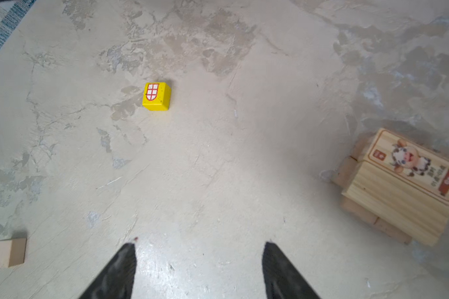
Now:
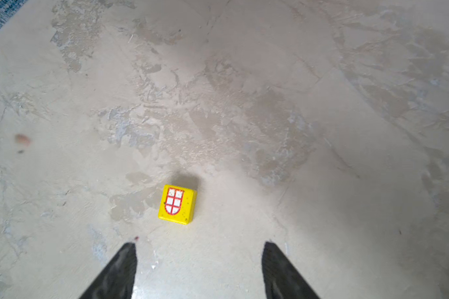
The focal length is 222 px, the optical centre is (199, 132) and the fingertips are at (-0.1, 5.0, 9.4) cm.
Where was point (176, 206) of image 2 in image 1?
[154, 94]
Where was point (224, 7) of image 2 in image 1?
out of view
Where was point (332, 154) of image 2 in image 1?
[267, 43]
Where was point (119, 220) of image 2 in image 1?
[118, 119]
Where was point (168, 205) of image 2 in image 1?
[148, 95]
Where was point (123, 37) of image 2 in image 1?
out of view
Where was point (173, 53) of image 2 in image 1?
[150, 1]
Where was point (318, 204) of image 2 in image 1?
[257, 79]
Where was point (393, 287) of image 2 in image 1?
[312, 122]
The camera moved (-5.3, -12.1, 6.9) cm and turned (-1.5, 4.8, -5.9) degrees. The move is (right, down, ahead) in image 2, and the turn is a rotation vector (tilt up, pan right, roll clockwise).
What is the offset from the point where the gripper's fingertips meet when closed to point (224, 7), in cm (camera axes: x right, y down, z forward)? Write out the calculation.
In image 1: out of view, so can't triangulate
Depth ≈ 26.9 cm
Right of the camera ≈ 3.1 cm
Down from the camera ≈ -14.2 cm
From the fingertips = (right, down, depth) − fingertips = (3.1, -14.2, 26.9) − (-0.1, 5.0, 9.4) = (3.2, -19.2, 17.5) cm
Between the fingers? no
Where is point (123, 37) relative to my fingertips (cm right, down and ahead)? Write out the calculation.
In image 1: out of view, so can't triangulate
Depth ≈ 28.3 cm
Right of the camera ≈ -9.6 cm
Down from the camera ≈ -11.3 cm
From the fingertips = (right, down, depth) − fingertips = (-9.6, -11.3, 28.3) − (-0.1, 5.0, 9.4) = (-9.5, -16.3, 18.9) cm
Between the fingers? no
